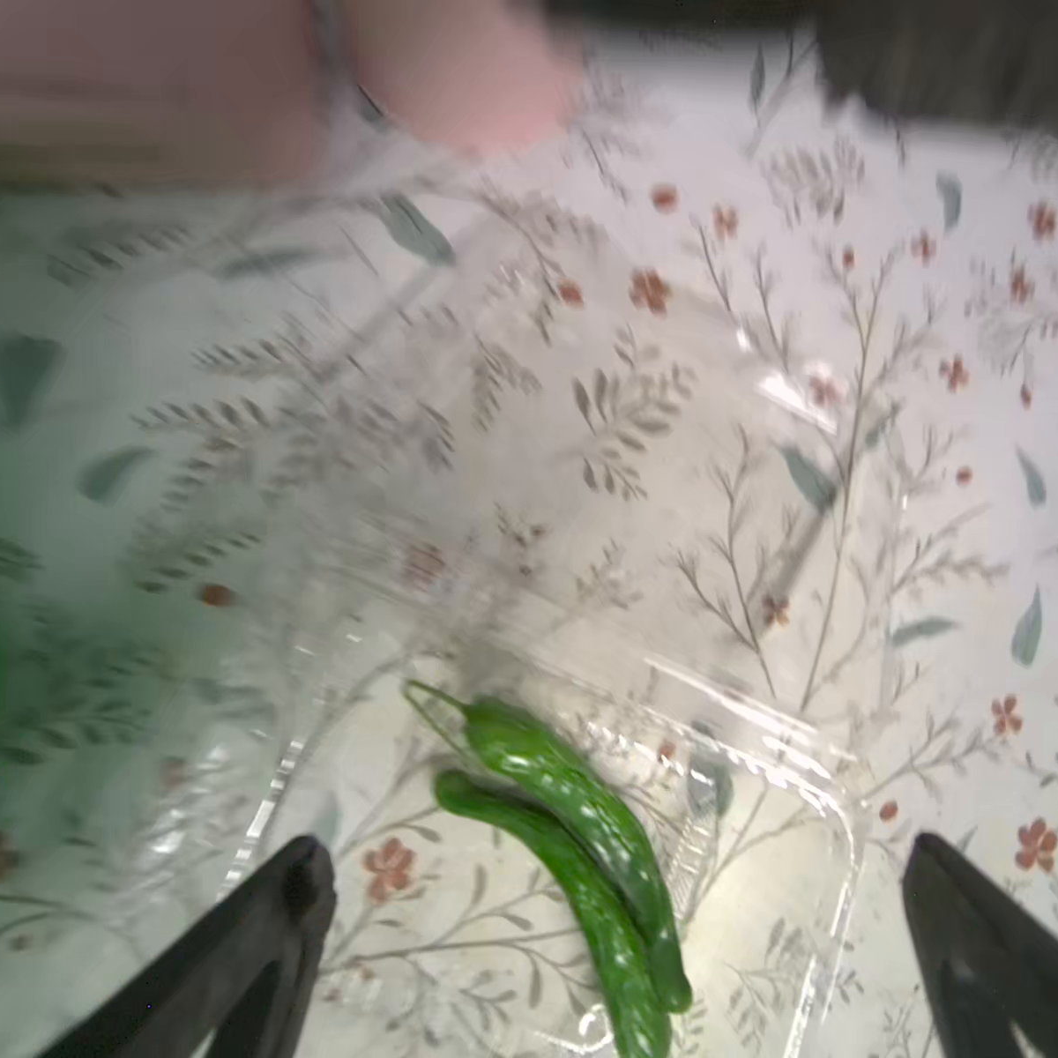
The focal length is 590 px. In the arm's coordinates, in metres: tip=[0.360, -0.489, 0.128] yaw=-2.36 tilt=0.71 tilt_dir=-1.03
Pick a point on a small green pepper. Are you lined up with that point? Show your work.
Small green pepper: pixel (519, 751)
Going straight down, the gripper lands at: (551, 768)
Offset right in the image ≈ -0.011 m
Offset up in the image ≈ 0.005 m
Image right, in the arm's axes = (cos(yaw), sin(yaw)) = (cos(-2.36), sin(-2.36)) = (-0.710, -0.704)
Image up, in the arm's axes = (-sin(yaw), cos(yaw)) = (0.704, -0.710)
Move = offset right × image right + offset up × image up = -0.011 × (-0.710, -0.704) + 0.005 × (0.704, -0.710) = (0.011, 0.004) m
New position = tip + move = (0.360, -0.489) + (0.011, 0.004) = (0.371, -0.485) m
Distance to move = √(0.011² + 0.004²) = 0.012 m
Lined up (within 0.02 m)? 0.012 < 0.02, so yes
